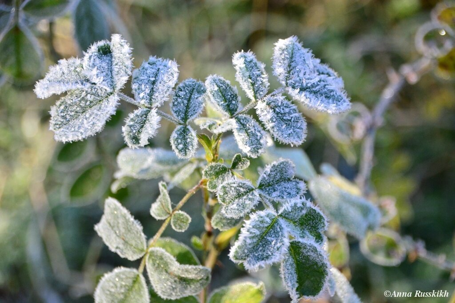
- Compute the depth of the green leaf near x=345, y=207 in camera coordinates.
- 213mm.
